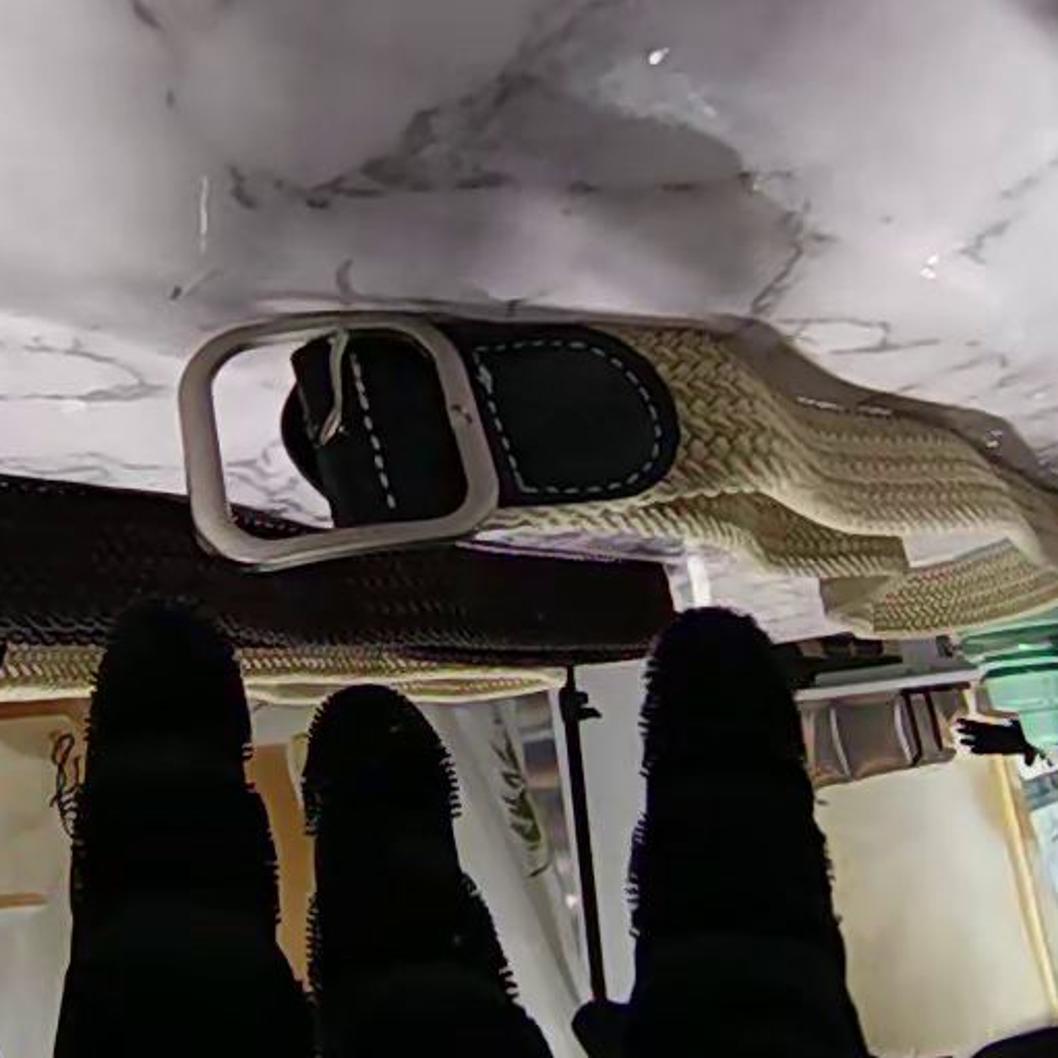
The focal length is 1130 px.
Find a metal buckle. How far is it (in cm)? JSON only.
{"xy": [415, 533], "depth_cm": 15.8}
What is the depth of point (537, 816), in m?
1.340
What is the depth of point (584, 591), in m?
0.396
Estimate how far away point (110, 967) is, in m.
0.097
